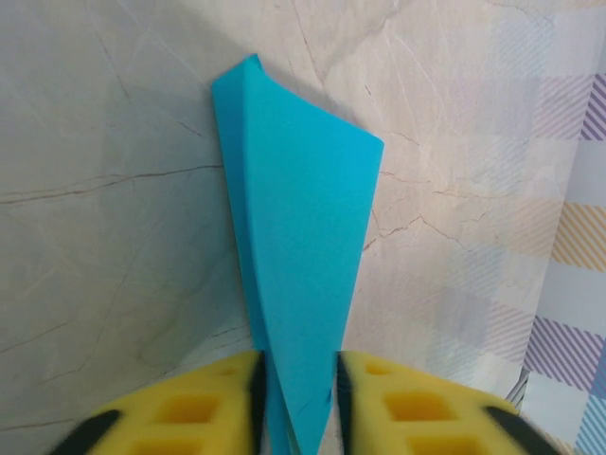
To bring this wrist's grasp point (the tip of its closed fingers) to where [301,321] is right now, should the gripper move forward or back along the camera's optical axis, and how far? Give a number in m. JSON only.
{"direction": "forward", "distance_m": 0.036}

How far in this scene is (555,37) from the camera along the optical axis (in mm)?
291

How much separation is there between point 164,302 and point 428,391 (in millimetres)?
64

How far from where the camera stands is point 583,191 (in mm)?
520

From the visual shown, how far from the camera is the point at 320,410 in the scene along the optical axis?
15.0 cm

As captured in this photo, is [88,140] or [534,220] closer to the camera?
[88,140]

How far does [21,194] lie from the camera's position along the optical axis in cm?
6.7

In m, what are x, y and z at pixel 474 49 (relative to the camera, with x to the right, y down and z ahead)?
(0.091, -0.092, 0.190)

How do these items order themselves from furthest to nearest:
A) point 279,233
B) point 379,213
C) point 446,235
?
point 446,235 → point 379,213 → point 279,233

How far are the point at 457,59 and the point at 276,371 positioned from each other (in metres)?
0.164

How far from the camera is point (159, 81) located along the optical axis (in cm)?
8.0

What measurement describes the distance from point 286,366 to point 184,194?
7.1cm

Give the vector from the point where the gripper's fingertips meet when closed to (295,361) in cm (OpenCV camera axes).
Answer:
(-0.1, 1.2, 3.9)

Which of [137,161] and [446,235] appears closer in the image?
[137,161]

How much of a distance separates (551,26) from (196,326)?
1.089ft

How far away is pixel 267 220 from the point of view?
0.107m

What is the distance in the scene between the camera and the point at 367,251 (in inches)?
6.18

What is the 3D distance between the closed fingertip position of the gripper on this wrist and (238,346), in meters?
0.029

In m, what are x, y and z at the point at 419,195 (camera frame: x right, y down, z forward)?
(0.059, -0.016, 0.181)

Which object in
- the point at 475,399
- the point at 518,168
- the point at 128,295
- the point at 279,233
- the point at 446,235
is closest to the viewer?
the point at 475,399

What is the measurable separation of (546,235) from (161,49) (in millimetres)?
488

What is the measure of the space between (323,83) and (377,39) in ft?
0.108

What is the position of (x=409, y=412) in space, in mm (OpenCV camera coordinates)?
(21, 35, 70)

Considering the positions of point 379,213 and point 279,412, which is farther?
point 379,213

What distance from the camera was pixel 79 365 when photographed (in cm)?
8.1

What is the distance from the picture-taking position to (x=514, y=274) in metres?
0.360

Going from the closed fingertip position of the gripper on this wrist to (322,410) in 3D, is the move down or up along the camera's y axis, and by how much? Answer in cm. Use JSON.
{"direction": "down", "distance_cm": 3.9}
